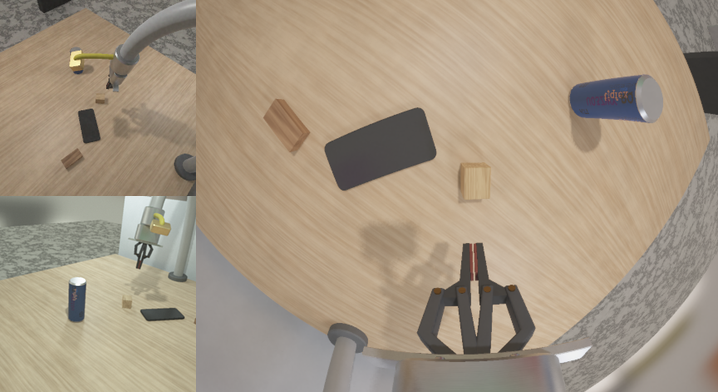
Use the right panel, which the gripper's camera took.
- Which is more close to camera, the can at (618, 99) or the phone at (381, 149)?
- It looks like the can is nearer.
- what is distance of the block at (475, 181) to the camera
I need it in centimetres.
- Roughly 26.3cm.
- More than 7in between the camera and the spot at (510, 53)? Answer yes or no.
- Yes
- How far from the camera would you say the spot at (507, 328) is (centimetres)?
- The camera is 40.9cm from the spot at (507, 328).
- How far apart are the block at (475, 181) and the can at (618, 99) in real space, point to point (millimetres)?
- Looks like 192mm.
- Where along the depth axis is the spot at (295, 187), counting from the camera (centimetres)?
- Estimated at 27.0cm.
